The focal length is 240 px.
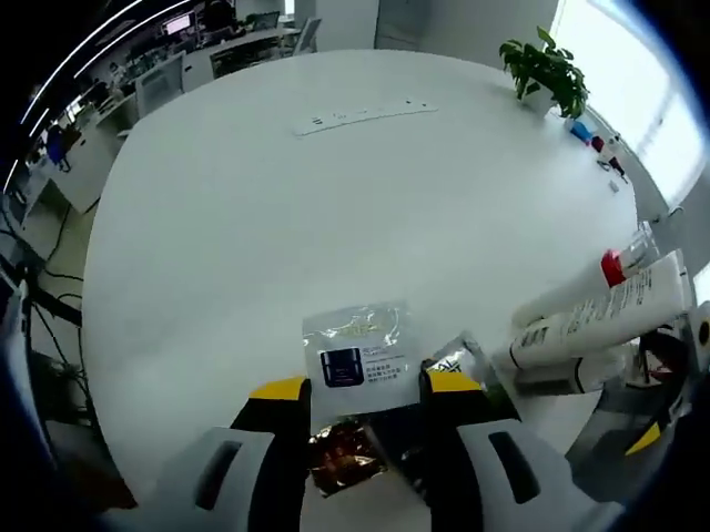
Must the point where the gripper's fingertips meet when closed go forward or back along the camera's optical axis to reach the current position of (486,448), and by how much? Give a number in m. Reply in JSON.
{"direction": "back", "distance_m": 0.081}

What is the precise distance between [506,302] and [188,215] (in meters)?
0.386

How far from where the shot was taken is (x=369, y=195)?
257mm

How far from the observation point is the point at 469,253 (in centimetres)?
23.3

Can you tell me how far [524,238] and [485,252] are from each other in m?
0.078

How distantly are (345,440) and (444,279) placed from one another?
0.171 metres

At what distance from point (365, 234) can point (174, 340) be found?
0.226m

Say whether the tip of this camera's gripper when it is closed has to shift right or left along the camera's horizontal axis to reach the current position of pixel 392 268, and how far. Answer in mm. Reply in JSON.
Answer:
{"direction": "right", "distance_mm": 33}

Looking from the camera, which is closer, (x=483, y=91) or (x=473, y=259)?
(x=473, y=259)

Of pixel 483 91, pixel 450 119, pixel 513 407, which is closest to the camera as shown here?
pixel 513 407

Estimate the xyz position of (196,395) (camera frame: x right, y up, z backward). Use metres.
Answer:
(-0.149, -0.118, -0.151)

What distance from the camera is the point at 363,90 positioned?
40.0 cm

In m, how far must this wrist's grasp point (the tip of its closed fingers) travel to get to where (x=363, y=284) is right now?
0.093

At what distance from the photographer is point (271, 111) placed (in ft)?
1.134

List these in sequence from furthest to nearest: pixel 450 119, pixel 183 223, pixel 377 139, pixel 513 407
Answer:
1. pixel 450 119
2. pixel 377 139
3. pixel 183 223
4. pixel 513 407

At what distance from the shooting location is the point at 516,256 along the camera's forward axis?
0.774ft

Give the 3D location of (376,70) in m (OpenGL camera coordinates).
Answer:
(0.047, 0.546, -0.486)

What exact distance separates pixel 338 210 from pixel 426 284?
0.389 feet

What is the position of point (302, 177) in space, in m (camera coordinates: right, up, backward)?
(-0.070, 0.106, -0.265)

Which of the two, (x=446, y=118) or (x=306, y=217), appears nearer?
(x=306, y=217)

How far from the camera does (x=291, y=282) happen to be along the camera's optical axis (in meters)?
0.207

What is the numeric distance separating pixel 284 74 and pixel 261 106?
22.3 centimetres

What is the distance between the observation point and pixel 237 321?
186 millimetres

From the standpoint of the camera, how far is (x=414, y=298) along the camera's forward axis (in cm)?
20.7

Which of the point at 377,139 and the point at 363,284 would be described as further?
the point at 377,139

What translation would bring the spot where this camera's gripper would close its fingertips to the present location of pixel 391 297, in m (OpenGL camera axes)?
(0.030, 0.022, -0.082)

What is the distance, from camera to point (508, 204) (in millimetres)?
274
